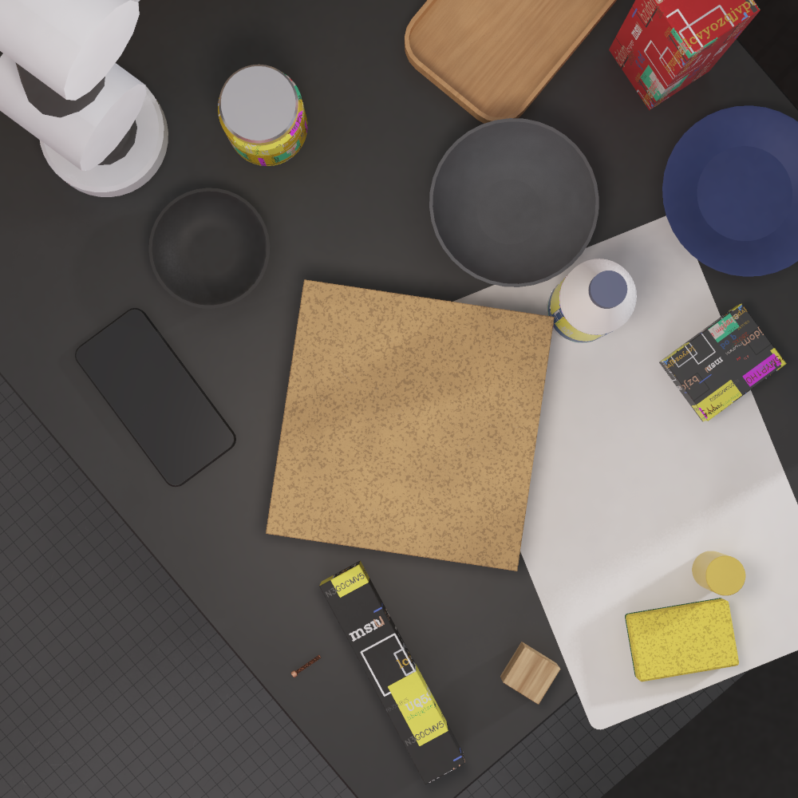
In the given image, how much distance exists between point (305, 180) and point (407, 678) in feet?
1.534

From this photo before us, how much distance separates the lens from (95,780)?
2301 mm

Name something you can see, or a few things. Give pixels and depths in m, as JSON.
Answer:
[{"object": "bottle", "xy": [591, 301], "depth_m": 1.264}]

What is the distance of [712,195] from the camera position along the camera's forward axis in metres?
1.436

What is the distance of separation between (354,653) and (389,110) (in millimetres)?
507

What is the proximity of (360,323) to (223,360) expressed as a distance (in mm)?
150

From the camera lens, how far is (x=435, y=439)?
4.468ft

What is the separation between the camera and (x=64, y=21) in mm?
1075

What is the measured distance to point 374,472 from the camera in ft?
4.465

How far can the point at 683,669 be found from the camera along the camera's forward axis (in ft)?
4.596

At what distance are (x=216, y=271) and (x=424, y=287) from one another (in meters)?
0.193

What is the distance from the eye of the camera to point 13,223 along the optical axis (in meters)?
1.439

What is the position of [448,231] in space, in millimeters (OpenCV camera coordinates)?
(46, -154, 1411)

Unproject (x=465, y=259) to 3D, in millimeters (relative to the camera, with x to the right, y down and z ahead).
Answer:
(61, -127, 1406)

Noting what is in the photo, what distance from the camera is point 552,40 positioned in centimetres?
144.2
